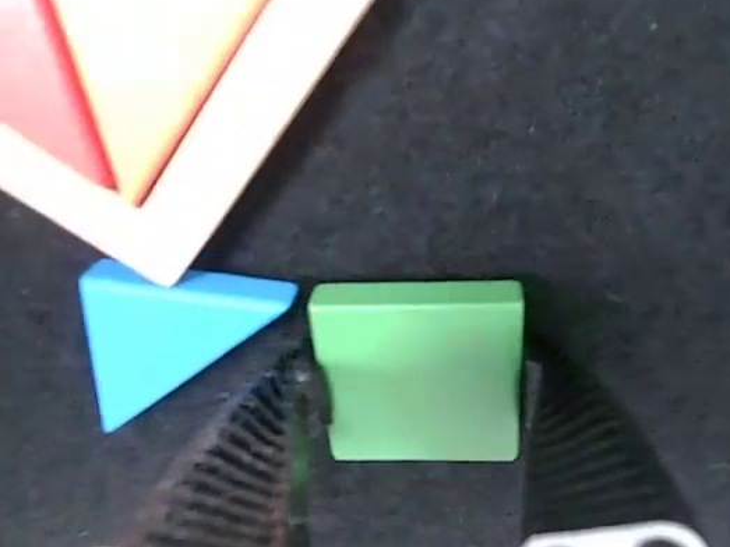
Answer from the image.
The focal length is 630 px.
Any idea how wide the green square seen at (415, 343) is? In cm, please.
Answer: About 3.5 cm.
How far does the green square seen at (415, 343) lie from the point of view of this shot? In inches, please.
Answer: About 4.2 in.
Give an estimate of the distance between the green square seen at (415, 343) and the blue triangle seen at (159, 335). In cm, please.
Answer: About 4.3 cm.
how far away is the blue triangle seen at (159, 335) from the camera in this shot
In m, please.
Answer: About 0.108 m.
